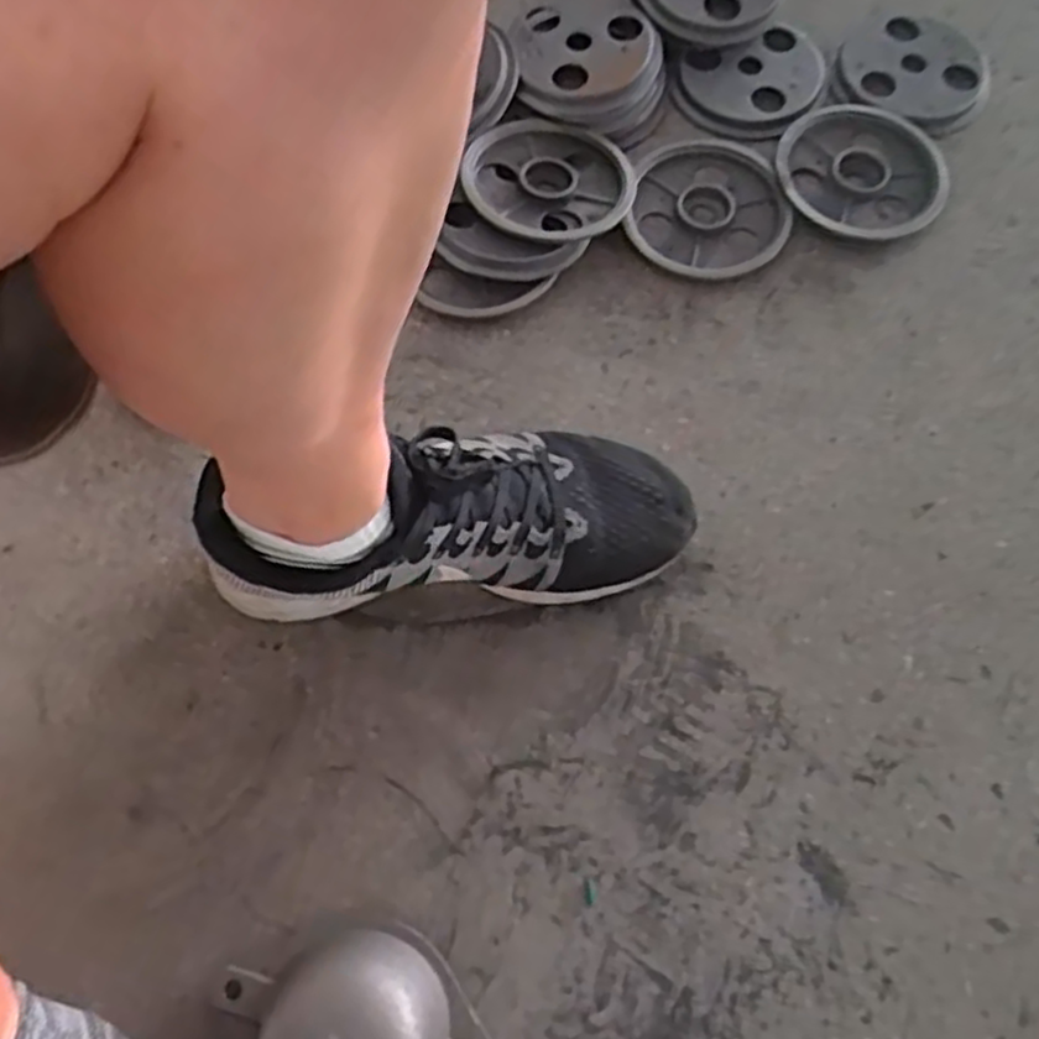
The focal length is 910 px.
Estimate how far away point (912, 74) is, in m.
0.69
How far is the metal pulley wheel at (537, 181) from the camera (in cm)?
66.1
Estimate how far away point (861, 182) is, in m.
0.67
